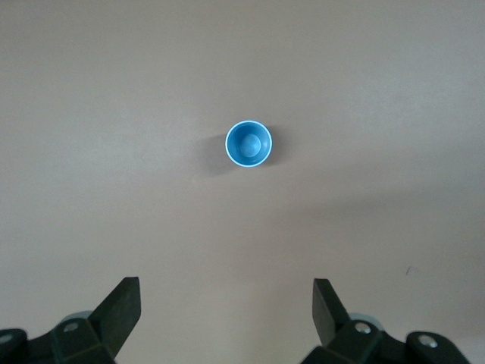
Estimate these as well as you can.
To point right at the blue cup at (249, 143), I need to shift 1.8 centimetres to the right and 10.7 centimetres up.
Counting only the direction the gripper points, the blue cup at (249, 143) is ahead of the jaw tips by 43.2 centimetres.
